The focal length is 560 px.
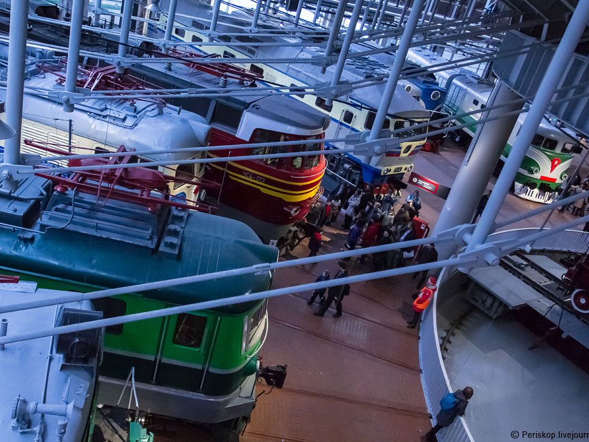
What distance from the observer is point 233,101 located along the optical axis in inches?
514

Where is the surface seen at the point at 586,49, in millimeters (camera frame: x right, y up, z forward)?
(4847, 2838, 9336)

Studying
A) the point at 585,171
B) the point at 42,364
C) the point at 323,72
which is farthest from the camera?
the point at 585,171

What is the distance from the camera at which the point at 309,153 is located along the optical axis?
9.02 m

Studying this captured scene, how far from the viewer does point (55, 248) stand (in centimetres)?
671

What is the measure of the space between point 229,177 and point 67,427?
9.35 m

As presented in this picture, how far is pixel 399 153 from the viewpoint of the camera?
18.3 meters

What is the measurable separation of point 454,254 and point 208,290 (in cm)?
849

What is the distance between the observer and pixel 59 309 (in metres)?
5.31

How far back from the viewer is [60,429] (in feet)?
13.2

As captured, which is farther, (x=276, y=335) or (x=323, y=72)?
(x=276, y=335)

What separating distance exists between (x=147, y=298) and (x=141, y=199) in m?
1.29

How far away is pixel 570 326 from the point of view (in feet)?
41.6

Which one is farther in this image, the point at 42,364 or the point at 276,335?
the point at 276,335

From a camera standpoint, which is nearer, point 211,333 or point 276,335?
point 211,333

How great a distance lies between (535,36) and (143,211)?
847cm

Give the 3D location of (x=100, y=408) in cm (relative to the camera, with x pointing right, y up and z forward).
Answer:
(-268, -259, 775)

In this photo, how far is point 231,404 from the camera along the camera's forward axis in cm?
764

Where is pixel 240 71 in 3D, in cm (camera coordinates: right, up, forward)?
(-133, 369, 1389)

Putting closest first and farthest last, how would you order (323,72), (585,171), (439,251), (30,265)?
(30,265) → (323,72) → (439,251) → (585,171)

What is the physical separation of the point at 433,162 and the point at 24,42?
22.1 meters

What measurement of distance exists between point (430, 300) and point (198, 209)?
5.78 meters

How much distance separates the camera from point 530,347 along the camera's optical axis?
1344cm
